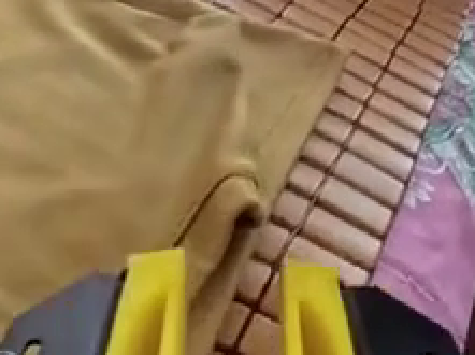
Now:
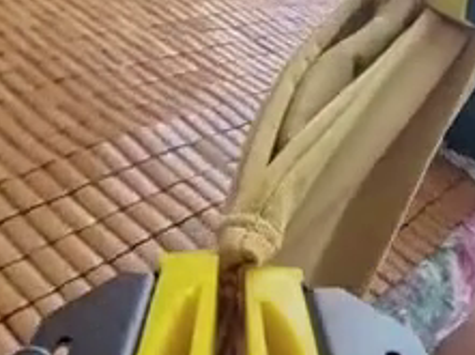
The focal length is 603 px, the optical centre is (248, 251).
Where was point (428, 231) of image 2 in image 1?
[441, 22]
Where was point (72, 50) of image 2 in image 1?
out of view
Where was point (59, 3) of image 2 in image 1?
out of view
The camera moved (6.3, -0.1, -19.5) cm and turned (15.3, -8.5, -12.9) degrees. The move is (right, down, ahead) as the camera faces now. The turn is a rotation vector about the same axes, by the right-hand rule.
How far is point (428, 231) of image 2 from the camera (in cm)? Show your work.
Match in image 1: (441, 22)
Lens distortion: too large to triangulate
Depth ≈ 72.4 cm
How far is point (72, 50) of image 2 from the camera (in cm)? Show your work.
Match in image 1: out of view, so can't triangulate
Depth ≈ 77.7 cm
